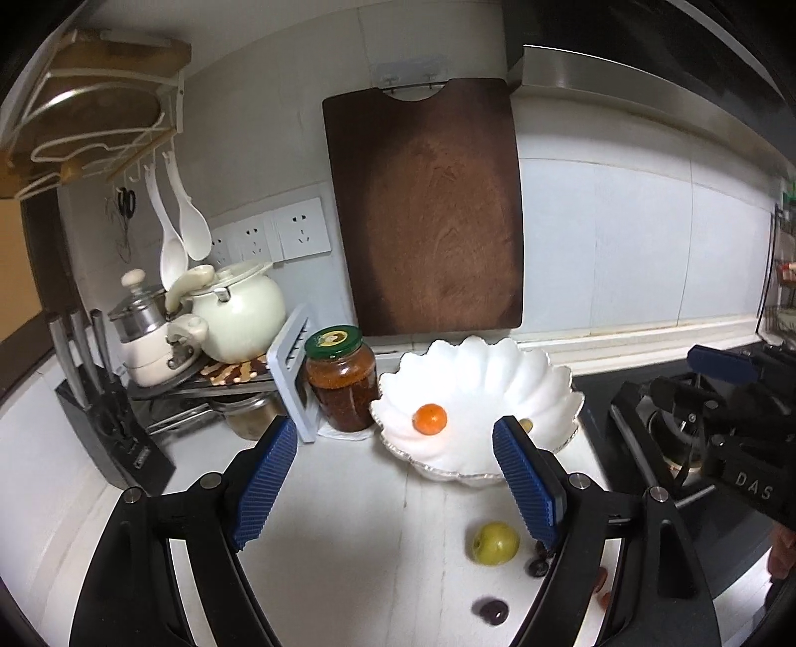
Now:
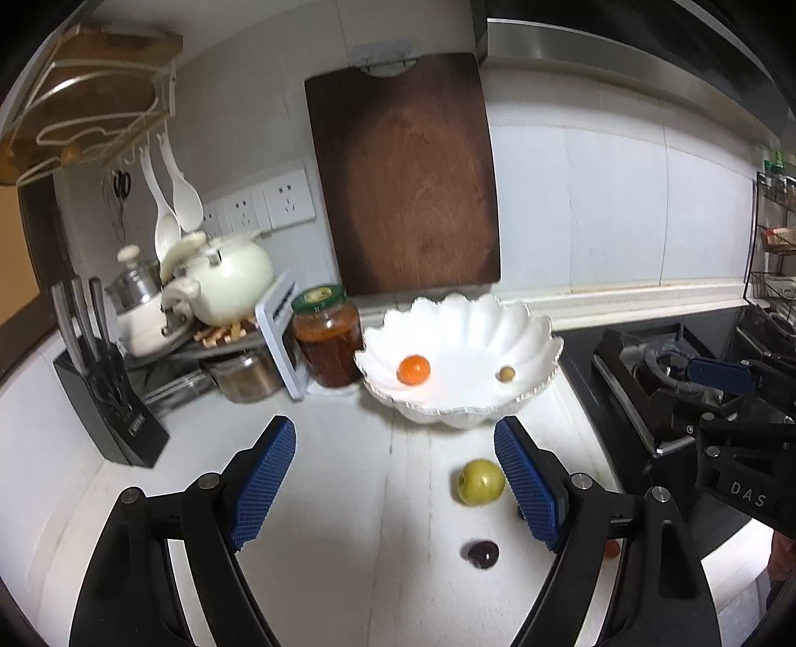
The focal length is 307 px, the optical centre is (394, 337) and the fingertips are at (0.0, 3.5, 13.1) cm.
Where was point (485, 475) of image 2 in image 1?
[501, 539]
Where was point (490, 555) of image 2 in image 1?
[500, 614]
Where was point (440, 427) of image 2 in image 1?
[456, 485]
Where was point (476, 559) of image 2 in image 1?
[486, 616]
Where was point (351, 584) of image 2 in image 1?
[364, 632]
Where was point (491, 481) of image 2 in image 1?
[506, 544]
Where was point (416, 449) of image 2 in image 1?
[431, 506]
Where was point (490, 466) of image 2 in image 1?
[506, 529]
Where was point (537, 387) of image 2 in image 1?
[555, 445]
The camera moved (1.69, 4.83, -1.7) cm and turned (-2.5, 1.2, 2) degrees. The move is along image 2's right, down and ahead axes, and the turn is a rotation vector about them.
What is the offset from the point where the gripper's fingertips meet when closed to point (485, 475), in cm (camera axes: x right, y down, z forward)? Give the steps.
Match in image 1: (501, 539)
Lens distortion: too large to triangulate
Depth by eye ≈ 25.5 cm
Right of the camera ≈ 8.5 cm
Down from the camera ≈ 12.9 cm
Offset = (right, down, depth) - fingertips = (8.5, 12.9, 25.5) - (0.0, 3.5, 13.1) = (8.5, 9.4, 12.4) cm
Would closing now pinch that exact spot? no
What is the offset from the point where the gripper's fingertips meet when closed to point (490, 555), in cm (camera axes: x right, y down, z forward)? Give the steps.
Match in image 1: (500, 614)
Lens distortion: too large to triangulate
Depth by eye ≈ 20.4 cm
Right of the camera ≈ 8.3 cm
Down from the camera ≈ 18.7 cm
Offset = (right, down, depth) - fingertips = (8.3, 18.7, 20.4) - (0.0, 3.5, 13.1) = (8.3, 15.2, 7.3) cm
Would closing now pinch that exact spot? no
